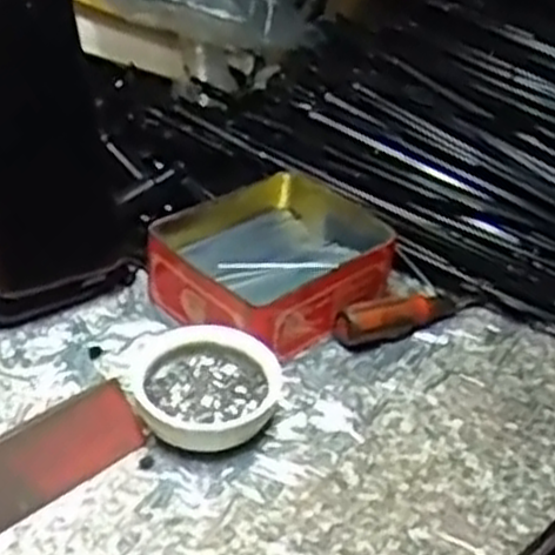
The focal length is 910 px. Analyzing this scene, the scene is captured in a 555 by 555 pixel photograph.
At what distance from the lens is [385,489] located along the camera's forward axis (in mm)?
444

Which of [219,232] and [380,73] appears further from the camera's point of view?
[380,73]

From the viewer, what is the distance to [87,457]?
44.0cm

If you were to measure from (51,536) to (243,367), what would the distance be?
0.130 meters

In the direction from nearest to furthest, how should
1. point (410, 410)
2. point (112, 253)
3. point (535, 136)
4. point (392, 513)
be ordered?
point (392, 513) → point (410, 410) → point (112, 253) → point (535, 136)

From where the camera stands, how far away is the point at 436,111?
639 millimetres

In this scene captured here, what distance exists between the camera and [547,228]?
22.43 inches

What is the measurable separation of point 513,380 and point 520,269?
84 mm

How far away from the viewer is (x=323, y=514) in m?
0.429

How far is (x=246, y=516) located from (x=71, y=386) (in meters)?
0.123

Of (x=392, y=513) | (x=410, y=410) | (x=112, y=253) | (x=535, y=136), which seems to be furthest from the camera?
(x=535, y=136)

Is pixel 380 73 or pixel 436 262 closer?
pixel 436 262

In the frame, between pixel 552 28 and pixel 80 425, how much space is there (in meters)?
0.439

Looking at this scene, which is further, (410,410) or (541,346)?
(541,346)

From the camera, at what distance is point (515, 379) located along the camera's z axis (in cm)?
51.9

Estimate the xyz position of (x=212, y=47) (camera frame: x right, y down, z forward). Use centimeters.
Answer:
(-5.2, -18.4, 73.4)

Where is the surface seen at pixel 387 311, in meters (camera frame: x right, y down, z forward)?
(0.064, 0.019, 0.527)

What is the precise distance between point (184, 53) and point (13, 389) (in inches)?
13.19

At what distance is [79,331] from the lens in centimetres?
52.2

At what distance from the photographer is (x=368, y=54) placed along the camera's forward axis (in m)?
0.669

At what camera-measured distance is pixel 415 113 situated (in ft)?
2.085

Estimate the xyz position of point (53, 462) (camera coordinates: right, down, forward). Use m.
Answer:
(-0.105, 0.087, 0.434)

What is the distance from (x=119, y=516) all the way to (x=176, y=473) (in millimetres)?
37
